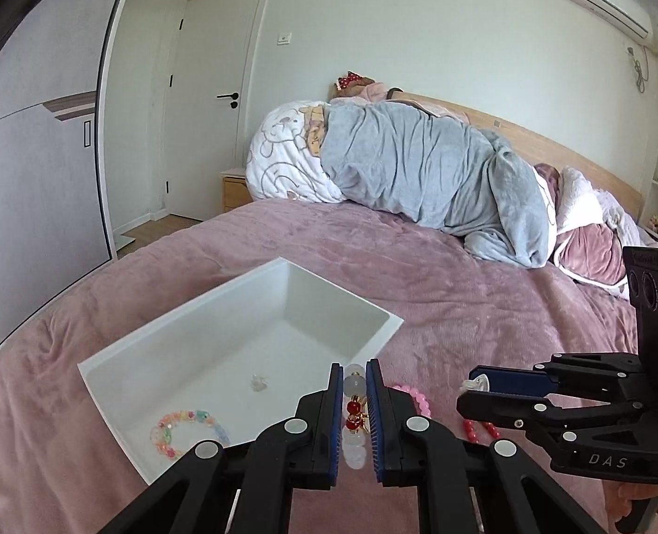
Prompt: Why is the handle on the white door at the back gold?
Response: The handle on that door is actually black.

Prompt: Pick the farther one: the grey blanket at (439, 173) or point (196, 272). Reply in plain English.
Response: The farther one is the grey blanket at (439, 173).

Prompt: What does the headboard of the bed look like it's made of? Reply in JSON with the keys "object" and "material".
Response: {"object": "headboard", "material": "wood"}

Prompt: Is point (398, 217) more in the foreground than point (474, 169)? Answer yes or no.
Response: No

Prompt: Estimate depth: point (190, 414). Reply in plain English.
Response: 25.8 centimetres or so.

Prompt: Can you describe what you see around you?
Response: I'm in a bedroom, looking across a bed with a soft pink cover and a heap of blankets and pillows near the headboard. A white open box with a beaded bracelet inside sits on the bed, and my black gripper jaws are at another beaded bracelet beside it. Behind the bed are pale walls, a white door and a grey wardrobe.

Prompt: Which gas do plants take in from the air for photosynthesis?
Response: Carbon dioxide

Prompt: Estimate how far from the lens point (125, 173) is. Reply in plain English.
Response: About 175.9 centimetres.

